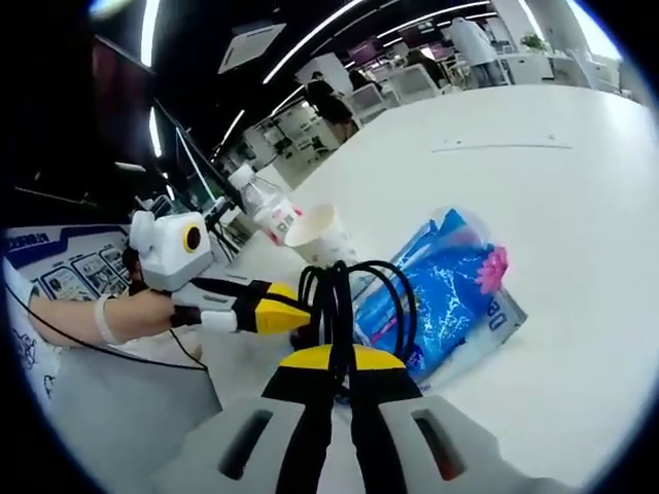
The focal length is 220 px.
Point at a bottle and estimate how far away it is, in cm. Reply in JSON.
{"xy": [266, 205], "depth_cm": 25.1}
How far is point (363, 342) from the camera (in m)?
0.153
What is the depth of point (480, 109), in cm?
40.3
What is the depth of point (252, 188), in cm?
24.5
